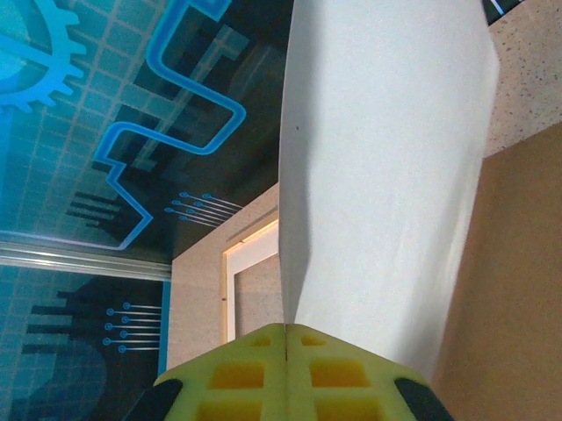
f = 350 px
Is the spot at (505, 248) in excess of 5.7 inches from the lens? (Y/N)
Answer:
Y
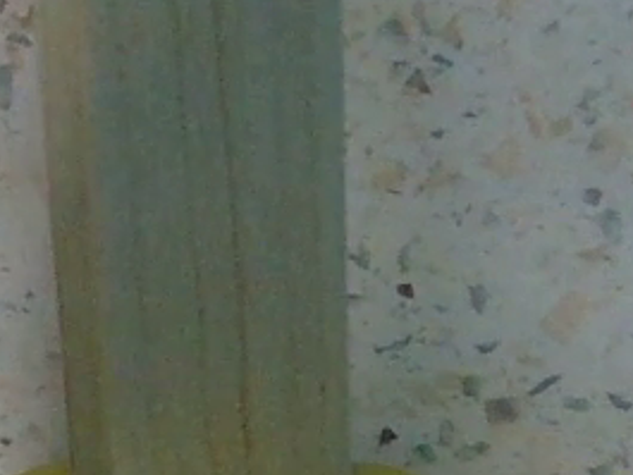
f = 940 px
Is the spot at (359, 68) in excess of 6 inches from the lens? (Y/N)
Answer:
N
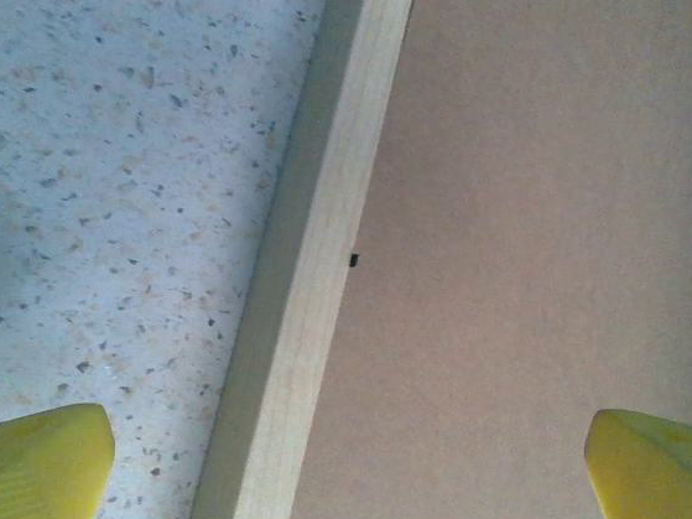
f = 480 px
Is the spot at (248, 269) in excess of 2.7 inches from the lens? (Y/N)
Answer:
Y
